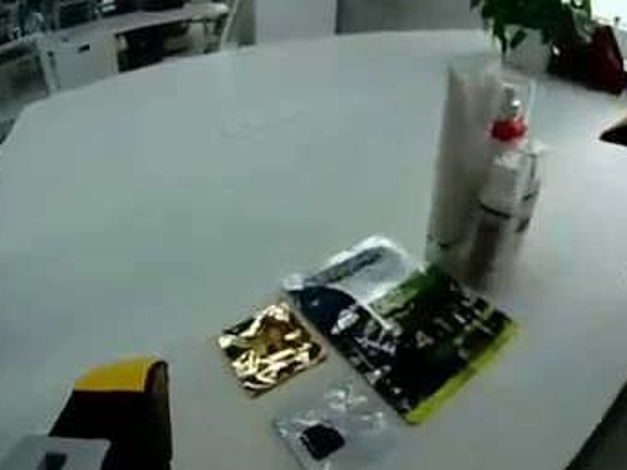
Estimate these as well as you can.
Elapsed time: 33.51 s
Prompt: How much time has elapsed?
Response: 33.51 s

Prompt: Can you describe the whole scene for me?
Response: A large white table fills most of the view, with a gold foil square, a dark green-and-black pack and a small clear packet holding something dark lying on it. Pale upright containers, one with a bit of red near its top, stand towards the right, and a green plant is behind them. Part of a black and yellow gripper shows at the lower left, and the far background is a blurry room.

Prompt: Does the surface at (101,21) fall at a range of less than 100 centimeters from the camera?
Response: no

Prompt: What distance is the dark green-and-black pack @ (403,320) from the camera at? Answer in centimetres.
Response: ~28.9 centimeters

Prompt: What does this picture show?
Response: It shows a white table with a few shiny packets and some upright pale containers on it, with a leafy plant in the background.

